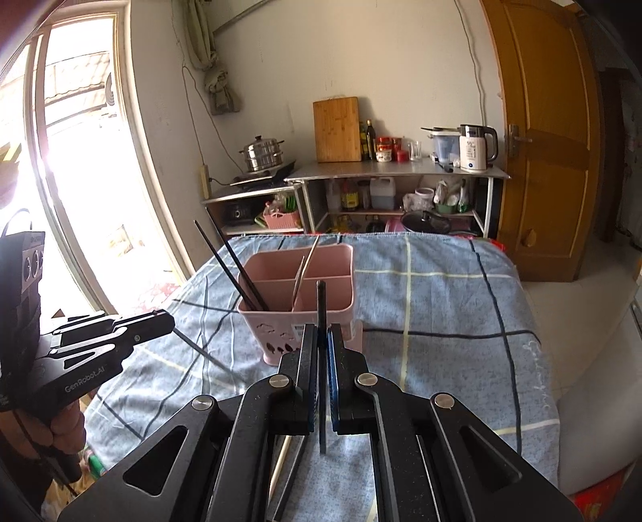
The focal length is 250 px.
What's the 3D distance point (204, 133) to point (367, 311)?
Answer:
Approx. 1671 millimeters.
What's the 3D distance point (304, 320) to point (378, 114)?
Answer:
Approx. 1527 millimeters.
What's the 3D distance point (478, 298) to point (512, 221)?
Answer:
Approx. 1151 millimeters.
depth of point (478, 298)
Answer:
Approx. 368 millimeters.
